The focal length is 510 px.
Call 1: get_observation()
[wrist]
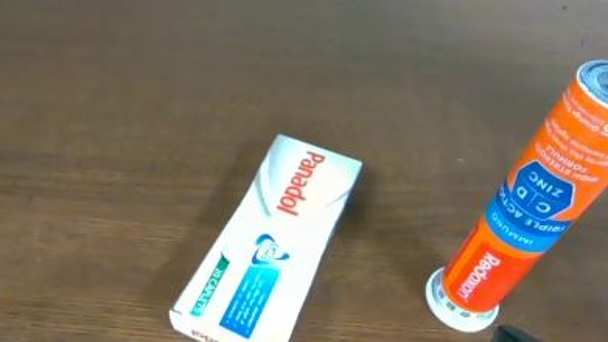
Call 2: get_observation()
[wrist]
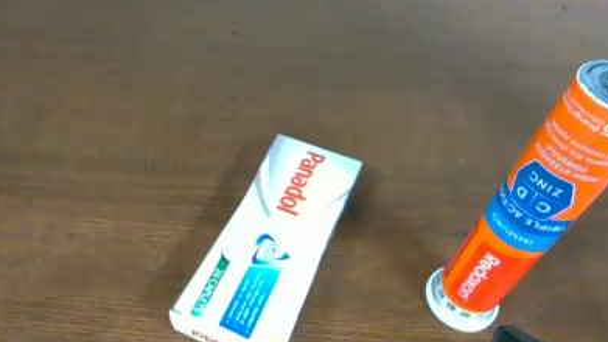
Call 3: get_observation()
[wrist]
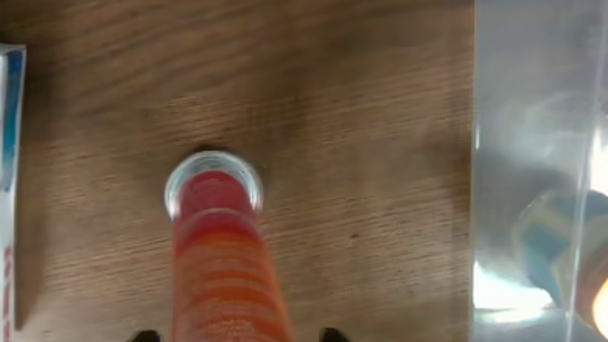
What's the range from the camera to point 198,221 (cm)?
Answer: 14.1
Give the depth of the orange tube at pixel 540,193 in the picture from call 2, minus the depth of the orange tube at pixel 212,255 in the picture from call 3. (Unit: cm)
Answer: 6.4
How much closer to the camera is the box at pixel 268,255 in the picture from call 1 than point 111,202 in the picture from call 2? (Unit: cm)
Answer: 4.5
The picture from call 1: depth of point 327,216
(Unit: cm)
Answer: 25.1
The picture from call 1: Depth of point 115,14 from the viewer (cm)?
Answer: 40.3
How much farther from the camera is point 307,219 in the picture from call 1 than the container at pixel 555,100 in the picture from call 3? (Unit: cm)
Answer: 4.0
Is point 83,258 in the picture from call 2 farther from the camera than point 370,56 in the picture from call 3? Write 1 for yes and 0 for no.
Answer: 1
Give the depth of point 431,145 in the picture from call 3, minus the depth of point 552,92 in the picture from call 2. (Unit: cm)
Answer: -18.7
